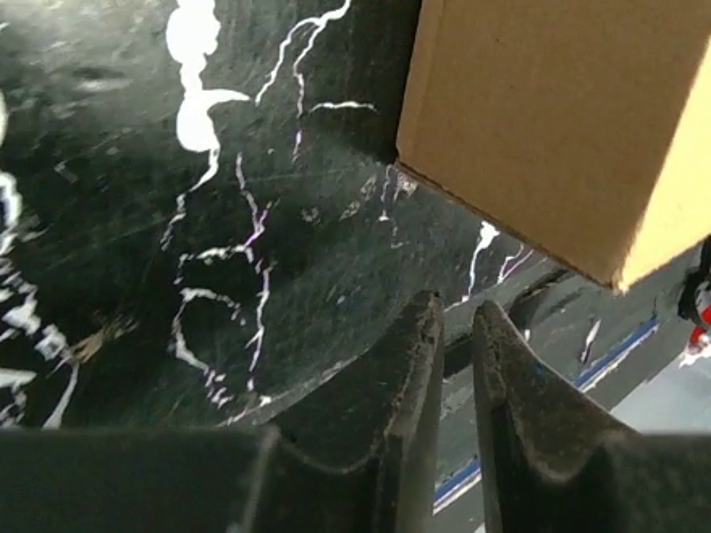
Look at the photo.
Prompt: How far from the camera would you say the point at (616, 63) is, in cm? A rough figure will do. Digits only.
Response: 11

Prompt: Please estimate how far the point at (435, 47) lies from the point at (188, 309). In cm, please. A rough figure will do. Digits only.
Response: 7

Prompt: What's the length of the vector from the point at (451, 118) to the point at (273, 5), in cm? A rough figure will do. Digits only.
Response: 4

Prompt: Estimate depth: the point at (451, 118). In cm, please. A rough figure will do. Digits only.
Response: 14

